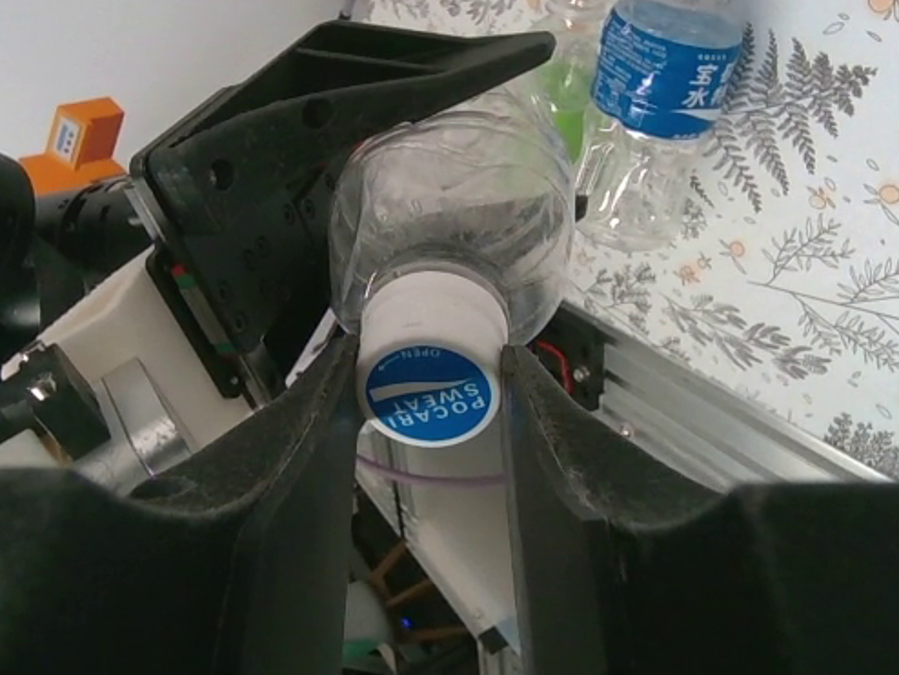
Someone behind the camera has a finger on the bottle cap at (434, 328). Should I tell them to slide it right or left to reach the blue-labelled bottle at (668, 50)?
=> Right.
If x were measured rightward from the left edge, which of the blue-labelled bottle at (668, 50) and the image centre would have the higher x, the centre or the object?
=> The object.
